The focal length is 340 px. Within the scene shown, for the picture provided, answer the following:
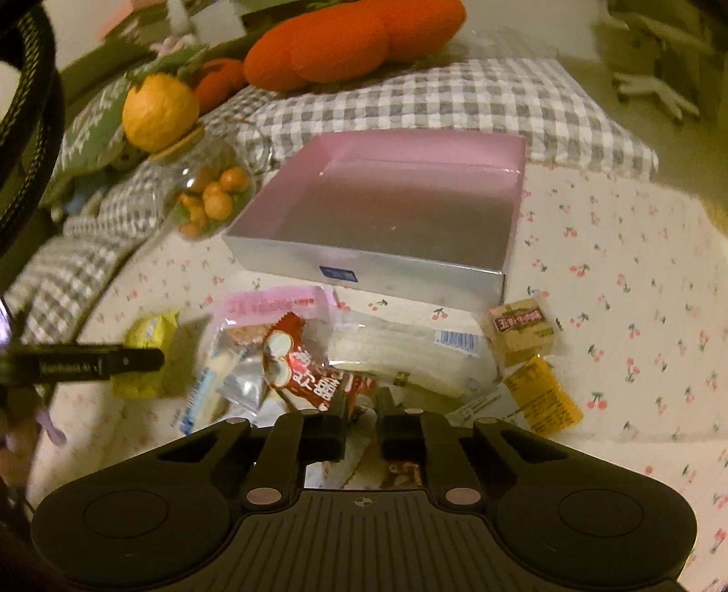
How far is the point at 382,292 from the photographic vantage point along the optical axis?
262 mm

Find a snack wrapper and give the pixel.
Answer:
(364, 460)

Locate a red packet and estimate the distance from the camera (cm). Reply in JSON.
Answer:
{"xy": [305, 369], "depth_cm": 20.4}

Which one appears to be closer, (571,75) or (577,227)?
(577,227)

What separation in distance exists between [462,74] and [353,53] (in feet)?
0.476

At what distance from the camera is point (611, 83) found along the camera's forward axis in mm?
1188

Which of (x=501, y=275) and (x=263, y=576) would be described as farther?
(x=501, y=275)

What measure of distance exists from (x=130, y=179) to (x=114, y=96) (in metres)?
0.174

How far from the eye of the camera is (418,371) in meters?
0.198

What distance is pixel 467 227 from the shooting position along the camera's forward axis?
288 mm

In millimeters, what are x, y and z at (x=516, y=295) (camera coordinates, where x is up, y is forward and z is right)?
(15, 235, 113)

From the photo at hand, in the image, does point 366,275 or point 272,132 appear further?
point 272,132

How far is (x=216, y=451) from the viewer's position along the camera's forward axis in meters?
0.069

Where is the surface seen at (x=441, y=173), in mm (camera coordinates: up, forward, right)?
(155, 343, 84)

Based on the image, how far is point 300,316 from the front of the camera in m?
0.241

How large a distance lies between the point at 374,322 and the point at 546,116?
0.318m

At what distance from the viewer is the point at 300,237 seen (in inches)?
13.18

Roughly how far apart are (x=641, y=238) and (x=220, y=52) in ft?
3.385

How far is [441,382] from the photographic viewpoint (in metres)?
0.196
